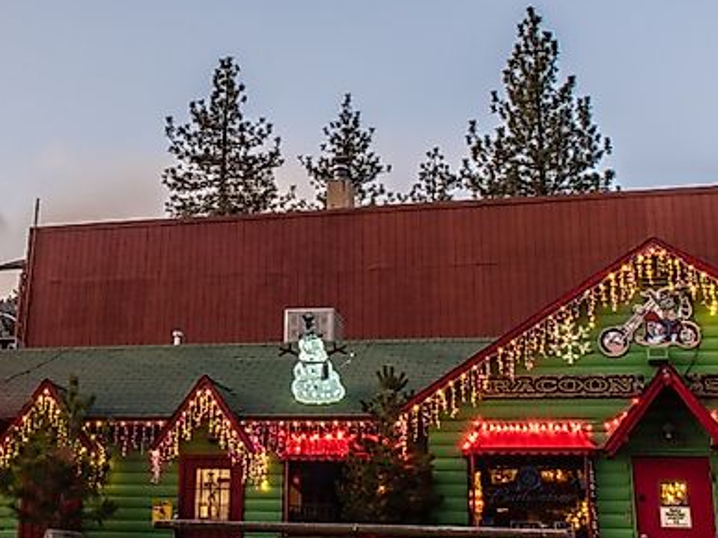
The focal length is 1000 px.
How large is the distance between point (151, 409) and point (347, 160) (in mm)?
27243

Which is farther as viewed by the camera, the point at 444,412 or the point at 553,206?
the point at 553,206

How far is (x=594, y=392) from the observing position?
15.2m

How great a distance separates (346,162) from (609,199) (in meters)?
18.5

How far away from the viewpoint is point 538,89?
38841mm

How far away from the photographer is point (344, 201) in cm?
2821

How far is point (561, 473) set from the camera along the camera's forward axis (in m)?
14.9

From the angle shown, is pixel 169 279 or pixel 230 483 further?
pixel 169 279

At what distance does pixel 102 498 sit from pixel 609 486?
7909 mm

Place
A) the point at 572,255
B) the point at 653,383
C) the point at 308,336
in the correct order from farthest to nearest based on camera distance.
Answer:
1. the point at 572,255
2. the point at 308,336
3. the point at 653,383

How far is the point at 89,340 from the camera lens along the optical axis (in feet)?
84.4

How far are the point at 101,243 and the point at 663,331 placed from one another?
16299 millimetres

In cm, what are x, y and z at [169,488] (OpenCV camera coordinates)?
(-314, 365, 1620)

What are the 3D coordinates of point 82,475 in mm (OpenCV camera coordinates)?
(-4163, 3118, 14581)

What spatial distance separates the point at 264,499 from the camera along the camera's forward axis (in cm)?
1582

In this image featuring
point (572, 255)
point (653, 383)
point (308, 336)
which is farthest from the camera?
point (572, 255)

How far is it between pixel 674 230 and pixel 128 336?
45.2 feet

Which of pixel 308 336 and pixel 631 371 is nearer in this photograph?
pixel 631 371

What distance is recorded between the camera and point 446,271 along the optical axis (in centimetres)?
2534

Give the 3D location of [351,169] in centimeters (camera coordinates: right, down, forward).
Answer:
(-37, -416, 4266)

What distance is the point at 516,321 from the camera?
24.2 meters

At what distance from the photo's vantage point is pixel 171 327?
2555cm

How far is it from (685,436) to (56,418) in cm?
946
